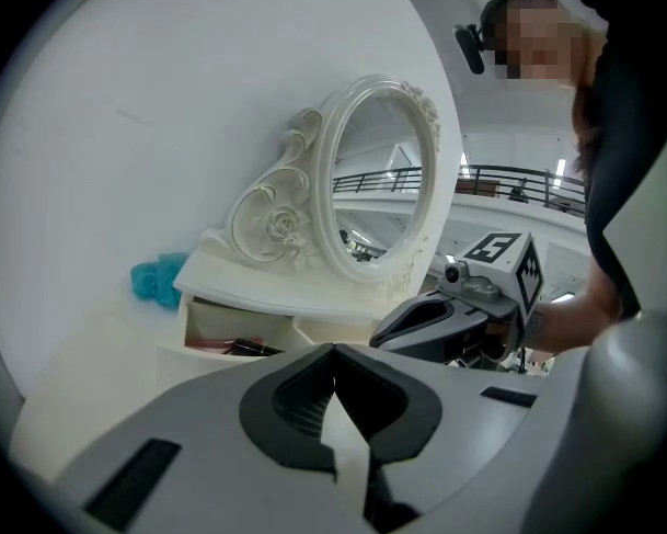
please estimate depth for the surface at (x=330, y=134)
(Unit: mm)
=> About 271 millimetres from the camera.
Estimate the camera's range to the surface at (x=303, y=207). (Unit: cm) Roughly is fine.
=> 31 centimetres from the camera.
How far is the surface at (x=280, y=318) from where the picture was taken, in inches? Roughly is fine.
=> Maybe 9 inches.
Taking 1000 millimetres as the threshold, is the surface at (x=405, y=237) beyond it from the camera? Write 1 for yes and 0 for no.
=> 0
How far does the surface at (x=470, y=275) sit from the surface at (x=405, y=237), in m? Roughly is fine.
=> approx 0.48 metres
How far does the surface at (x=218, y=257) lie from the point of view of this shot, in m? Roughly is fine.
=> I'd estimate 0.24 metres.
